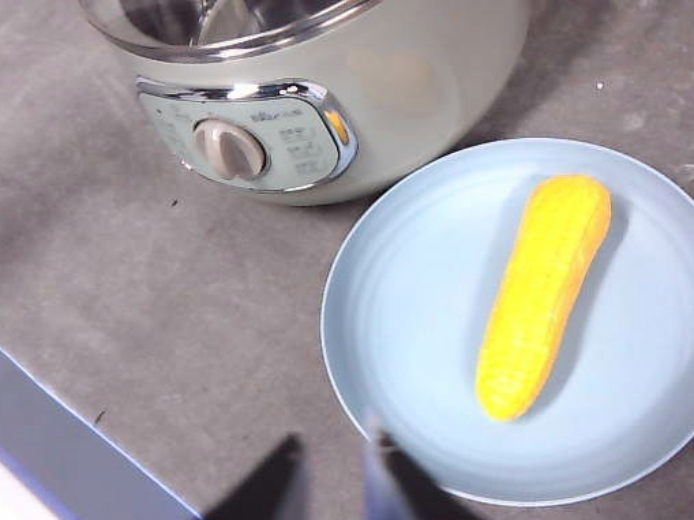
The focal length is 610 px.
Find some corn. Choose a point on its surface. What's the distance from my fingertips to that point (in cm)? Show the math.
Where the fingertips would meet: pixel (338, 444), depth ≈ 13.4 cm
Corn: pixel (566, 219), depth ≈ 29.9 cm
Forward = object depth − fingertip depth = 29.9 − 13.4 = 16.5 cm
Right of the fingertips ≈ 11.0 cm
Down from the fingertips ≈ -7.8 cm
Total distance = √(forward² + right² + down²) = √(16.5² + 11.0² + (-7.8)²) = 21.3 cm
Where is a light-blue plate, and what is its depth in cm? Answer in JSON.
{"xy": [645, 362], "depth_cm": 29.7}
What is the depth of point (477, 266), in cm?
34.4
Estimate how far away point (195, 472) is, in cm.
34.6
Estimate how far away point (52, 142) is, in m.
0.506
